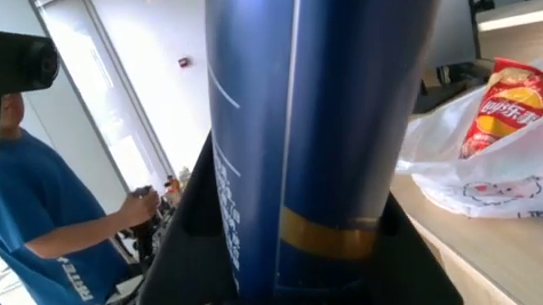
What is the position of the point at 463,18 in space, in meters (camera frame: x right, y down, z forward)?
(0.434, -0.303, 0.852)

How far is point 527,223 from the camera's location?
442 mm

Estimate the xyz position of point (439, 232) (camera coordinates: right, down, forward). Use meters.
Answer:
(0.214, 0.102, 0.491)

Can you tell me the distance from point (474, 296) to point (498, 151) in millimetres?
155

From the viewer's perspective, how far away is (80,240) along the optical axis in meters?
1.05

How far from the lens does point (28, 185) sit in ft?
3.35

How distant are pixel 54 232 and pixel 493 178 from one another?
106.3 cm

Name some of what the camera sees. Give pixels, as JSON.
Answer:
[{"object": "tube", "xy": [327, 104]}]

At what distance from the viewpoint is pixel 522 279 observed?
1.224 feet

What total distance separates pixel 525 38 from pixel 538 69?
0.41 m

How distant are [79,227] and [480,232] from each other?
3.306ft

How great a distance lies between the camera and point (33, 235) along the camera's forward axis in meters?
1.00

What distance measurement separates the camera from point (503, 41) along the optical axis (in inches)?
36.87

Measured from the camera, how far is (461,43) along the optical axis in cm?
88.7

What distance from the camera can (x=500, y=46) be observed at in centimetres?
95.7
